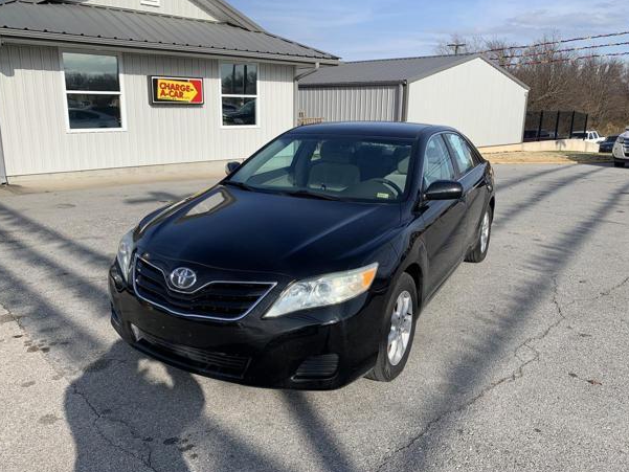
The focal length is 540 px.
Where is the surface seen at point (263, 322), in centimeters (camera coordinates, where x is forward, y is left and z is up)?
(267, 25, -43)

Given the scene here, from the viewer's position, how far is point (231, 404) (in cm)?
309

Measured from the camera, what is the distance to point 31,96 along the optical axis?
34.6 ft

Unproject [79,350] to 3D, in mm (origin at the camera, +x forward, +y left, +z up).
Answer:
(3709, 1631, -790)

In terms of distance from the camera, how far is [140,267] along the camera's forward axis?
311 cm

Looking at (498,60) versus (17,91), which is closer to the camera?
(17,91)

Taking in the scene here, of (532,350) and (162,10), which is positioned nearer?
(532,350)

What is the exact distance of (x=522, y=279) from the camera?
5.51 m

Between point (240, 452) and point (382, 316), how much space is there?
3.34ft

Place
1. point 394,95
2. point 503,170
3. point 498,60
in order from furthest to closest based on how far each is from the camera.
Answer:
1. point 498,60
2. point 394,95
3. point 503,170

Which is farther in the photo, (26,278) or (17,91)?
(17,91)

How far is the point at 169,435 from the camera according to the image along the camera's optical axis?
2.80m

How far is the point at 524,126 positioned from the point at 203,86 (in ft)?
74.7

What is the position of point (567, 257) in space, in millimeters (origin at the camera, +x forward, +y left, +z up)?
(6424, -2999, -260)

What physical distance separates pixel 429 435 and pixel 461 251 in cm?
228

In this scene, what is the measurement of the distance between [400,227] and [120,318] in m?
1.79

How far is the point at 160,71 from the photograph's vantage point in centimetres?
1243

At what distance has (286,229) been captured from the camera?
127 inches

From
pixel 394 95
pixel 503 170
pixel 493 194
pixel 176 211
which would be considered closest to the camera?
pixel 176 211

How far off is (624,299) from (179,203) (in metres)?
4.09

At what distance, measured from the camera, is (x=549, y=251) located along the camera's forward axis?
668 centimetres

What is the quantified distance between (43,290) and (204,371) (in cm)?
277

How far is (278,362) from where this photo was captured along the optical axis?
8.87 ft
